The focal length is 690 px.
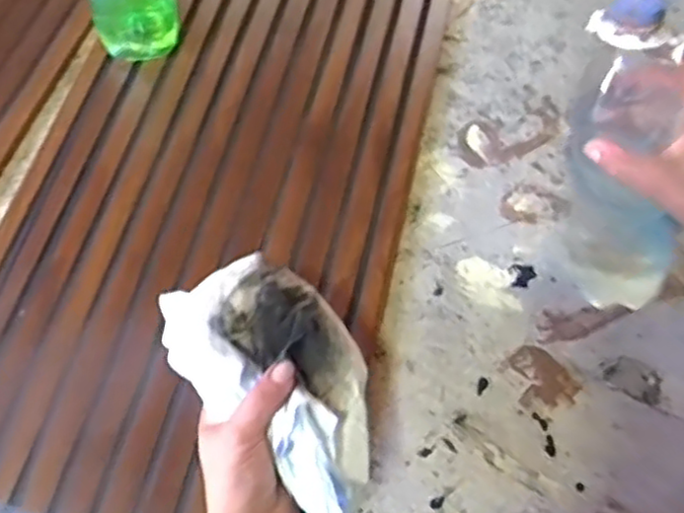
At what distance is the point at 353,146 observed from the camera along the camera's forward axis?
69.4 cm

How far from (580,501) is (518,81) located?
44.8cm

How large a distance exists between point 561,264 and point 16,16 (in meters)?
0.648

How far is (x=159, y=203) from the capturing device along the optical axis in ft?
2.150

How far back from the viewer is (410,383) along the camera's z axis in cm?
63.2

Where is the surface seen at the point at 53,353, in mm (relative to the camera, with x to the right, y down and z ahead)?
(-257, 87, 598)

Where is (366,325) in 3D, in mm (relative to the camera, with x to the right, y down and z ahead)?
(22, 63, 642)

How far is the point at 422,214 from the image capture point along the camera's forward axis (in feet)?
2.314

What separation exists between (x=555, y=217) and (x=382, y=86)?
22.5 centimetres

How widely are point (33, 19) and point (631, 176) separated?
63.7 centimetres

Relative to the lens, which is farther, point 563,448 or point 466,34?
point 466,34

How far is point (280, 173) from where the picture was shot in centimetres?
68.3

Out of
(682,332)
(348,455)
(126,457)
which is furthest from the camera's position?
(682,332)

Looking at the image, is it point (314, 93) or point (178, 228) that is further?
point (314, 93)

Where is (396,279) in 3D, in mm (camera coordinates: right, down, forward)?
(51, 22, 674)

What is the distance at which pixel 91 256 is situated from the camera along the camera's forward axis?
63.3 centimetres

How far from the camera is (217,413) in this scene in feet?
1.487

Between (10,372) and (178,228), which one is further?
(178,228)

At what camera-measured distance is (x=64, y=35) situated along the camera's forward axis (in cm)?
73.3

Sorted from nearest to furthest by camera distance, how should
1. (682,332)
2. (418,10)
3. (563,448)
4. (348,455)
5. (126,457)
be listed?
(348,455), (126,457), (563,448), (682,332), (418,10)

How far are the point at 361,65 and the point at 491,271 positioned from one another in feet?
0.853

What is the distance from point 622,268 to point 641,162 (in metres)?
0.196

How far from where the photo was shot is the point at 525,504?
60.4 cm
